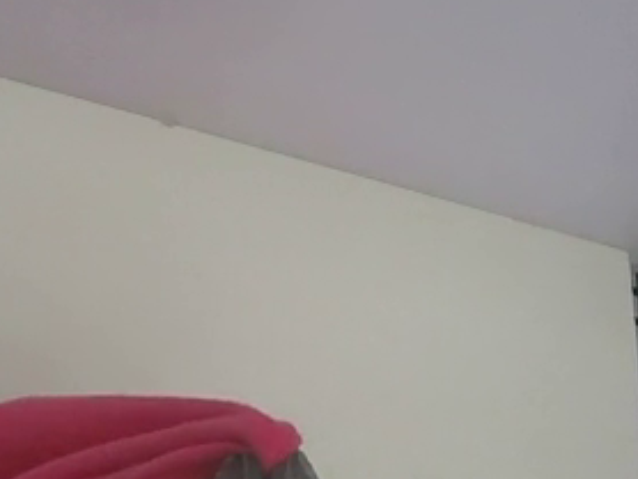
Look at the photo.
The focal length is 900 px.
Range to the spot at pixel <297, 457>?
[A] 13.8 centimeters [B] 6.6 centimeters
A
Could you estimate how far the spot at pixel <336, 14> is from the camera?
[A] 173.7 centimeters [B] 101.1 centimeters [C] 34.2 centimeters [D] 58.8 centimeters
D
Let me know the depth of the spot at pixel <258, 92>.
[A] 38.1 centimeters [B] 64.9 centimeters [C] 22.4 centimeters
B
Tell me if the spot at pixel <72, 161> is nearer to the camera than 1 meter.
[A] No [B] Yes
B
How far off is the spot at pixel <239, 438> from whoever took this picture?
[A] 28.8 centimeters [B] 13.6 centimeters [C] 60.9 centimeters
B
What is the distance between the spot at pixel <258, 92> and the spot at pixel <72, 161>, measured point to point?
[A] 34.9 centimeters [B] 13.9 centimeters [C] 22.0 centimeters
B
